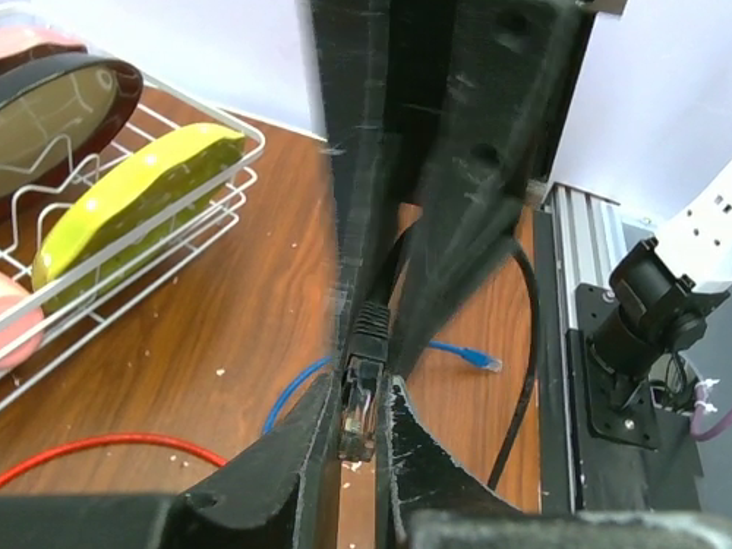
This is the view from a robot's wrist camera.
lens-to-point at [19, 237] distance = 50.9 cm.
the point at [704, 356] depth estimate = 62.3 cm.
lens-to-point at [183, 448] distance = 42.8 cm.
viewer distance to the point at [573, 328] = 60.3 cm.
Euclidean distance the point at [183, 448] to the point at [721, 322] = 62.1 cm.
the point at [721, 322] camera range = 66.8 cm.
camera-to-point at [643, 542] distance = 3.1 cm.
the point at [539, 412] range from camera = 52.8 cm.
